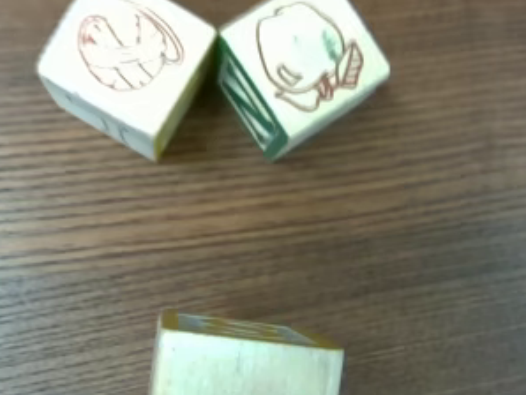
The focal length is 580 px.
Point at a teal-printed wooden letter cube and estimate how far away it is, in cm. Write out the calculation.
Location: (302, 62)
Edge pixels: (260, 5), (333, 119)
Apparent size = sqrt((333 - 260)**2 + (119 - 5)**2) = 135 px
Physical size ~ 3.1 cm
Distance from the camera = focal length * physical size / apparent size = 580 * 3.1 / 135 = 13.3 cm
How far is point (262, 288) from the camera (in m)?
0.16
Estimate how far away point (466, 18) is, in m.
0.17
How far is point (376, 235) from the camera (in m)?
0.16
